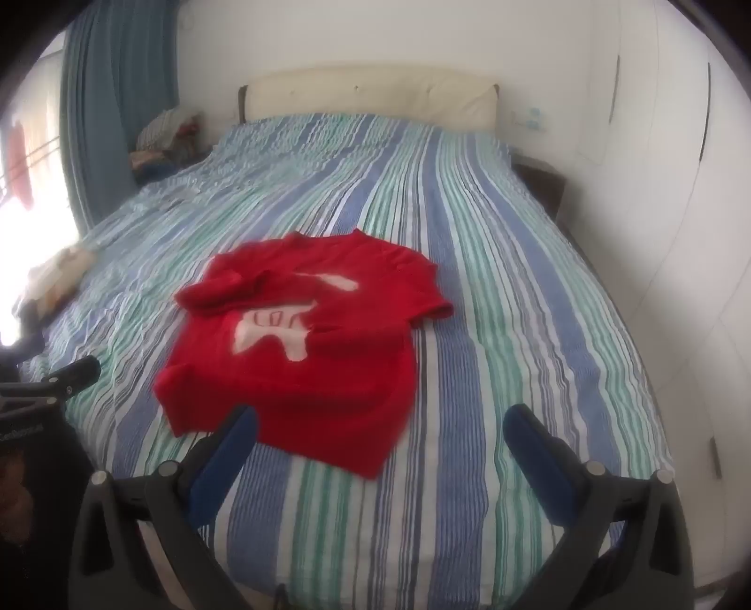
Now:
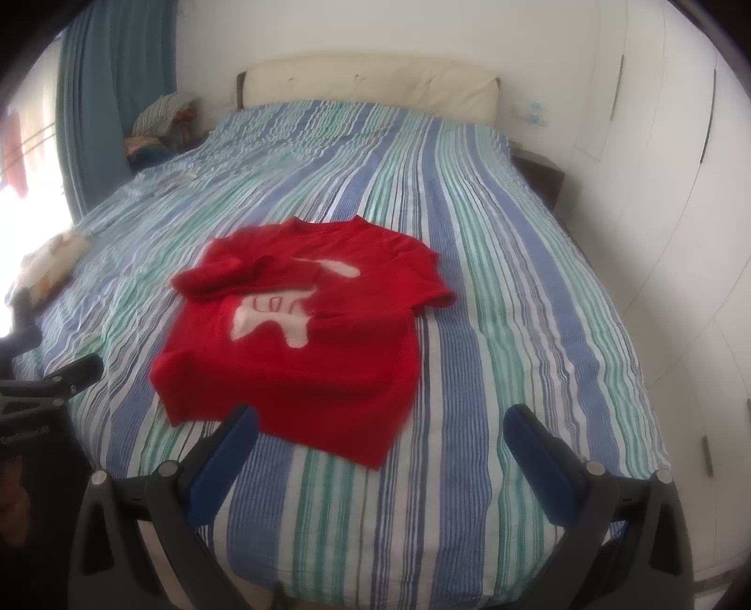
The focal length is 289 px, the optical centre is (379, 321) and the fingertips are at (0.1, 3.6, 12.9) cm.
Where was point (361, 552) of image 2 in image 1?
[358, 560]
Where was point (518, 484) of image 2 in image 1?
[516, 493]
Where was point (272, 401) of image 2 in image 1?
[272, 413]
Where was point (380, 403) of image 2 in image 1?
[377, 415]
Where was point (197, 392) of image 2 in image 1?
[199, 404]
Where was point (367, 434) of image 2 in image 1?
[363, 445]
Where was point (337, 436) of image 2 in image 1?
[334, 447]
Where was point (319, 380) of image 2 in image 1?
[317, 393]
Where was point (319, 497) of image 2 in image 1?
[317, 507]
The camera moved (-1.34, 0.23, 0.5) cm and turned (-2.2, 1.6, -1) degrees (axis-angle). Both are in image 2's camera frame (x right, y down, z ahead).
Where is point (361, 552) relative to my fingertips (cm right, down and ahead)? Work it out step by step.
Match in image 1: (358, 560)
Lens distortion: too large to triangulate
Depth ~ 20.4 cm
Right of the camera ~ -1.6 cm
Down from the camera ~ 21.3 cm
From the fingertips = (right, down, depth) - fingertips = (-1.6, 21.3, 20.4) - (0.1, 3.6, 12.9) = (-1.7, 17.7, 7.5) cm
Would closing now pinch that exact spot? no
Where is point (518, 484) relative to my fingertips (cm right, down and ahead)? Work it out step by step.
Match in image 1: (516, 493)
Lens distortion: too large to triangulate
Depth ~ 24.3 cm
Right of the camera ~ 14.7 cm
Down from the camera ~ 17.1 cm
From the fingertips = (right, down, depth) - fingertips = (14.7, 17.1, 24.3) - (0.1, 3.6, 12.9) = (14.6, 13.5, 11.4) cm
Would closing now pinch that exact spot? no
